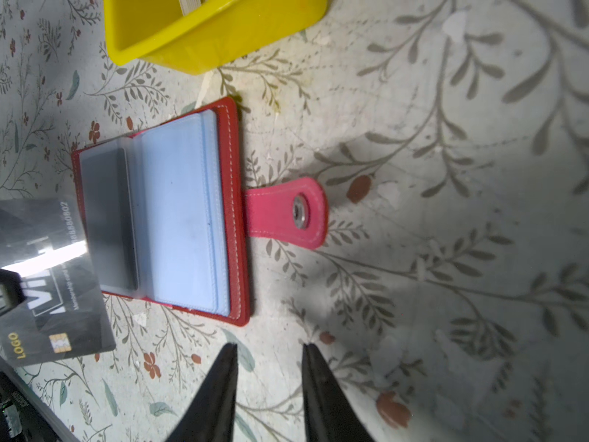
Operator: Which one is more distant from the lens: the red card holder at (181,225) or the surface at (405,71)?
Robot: The red card holder at (181,225).
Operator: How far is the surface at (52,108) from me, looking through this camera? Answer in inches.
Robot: 8.2 in.
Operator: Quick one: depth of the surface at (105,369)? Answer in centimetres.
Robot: 19.4 cm.
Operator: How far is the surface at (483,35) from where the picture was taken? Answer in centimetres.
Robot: 8.0 cm.
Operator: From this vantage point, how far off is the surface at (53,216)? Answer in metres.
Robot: 0.104 m.
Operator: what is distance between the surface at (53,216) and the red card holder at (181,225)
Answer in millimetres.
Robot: 56 mm.
